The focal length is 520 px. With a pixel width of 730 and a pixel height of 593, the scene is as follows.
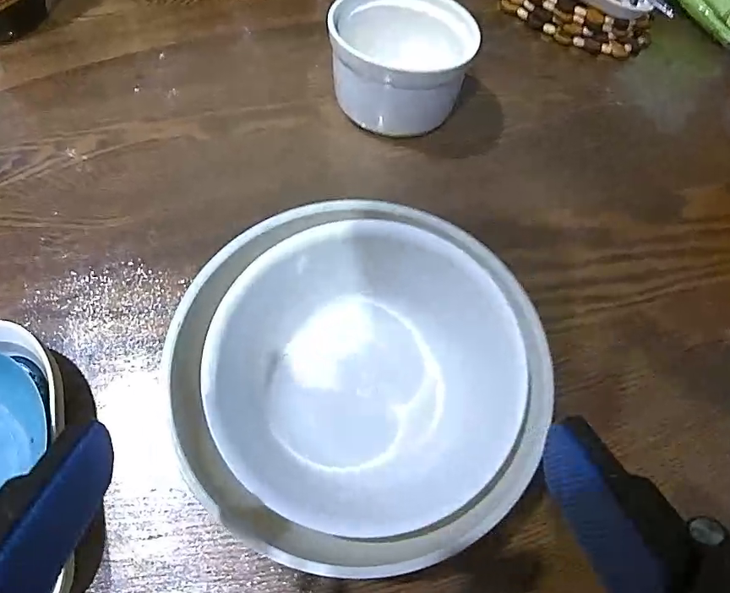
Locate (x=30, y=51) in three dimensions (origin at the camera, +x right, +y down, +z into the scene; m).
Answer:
(-0.266, -0.195, 0.317)

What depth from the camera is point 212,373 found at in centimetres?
17.7

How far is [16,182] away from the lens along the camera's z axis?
265 millimetres

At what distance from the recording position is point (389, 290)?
223 millimetres

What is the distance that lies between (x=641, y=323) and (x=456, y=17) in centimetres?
20.3

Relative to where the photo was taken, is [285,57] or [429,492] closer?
[429,492]

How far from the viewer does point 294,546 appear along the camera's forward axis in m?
0.151

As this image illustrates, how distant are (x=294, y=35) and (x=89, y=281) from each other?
222 mm

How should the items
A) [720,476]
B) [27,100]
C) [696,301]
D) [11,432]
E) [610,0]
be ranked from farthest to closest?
[610,0] → [27,100] → [696,301] → [720,476] → [11,432]

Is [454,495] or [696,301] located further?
[696,301]

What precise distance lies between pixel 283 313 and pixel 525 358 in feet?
0.327

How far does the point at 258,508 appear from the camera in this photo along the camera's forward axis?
6.27 inches

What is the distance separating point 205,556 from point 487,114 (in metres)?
0.296

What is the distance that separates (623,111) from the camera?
0.331 m

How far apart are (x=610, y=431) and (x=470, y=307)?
0.356 ft

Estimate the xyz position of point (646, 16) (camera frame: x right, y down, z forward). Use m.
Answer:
(0.245, -0.234, 0.348)

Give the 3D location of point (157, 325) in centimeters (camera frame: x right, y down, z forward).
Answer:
(-10.1, 1.5, 23.8)

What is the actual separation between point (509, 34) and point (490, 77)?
0.207 feet

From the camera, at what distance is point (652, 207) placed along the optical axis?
295mm

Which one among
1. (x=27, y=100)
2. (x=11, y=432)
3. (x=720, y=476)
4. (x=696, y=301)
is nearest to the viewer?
(x=11, y=432)

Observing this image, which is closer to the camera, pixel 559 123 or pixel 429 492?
pixel 429 492

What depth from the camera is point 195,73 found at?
311 millimetres

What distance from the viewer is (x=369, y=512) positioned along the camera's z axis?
171 millimetres
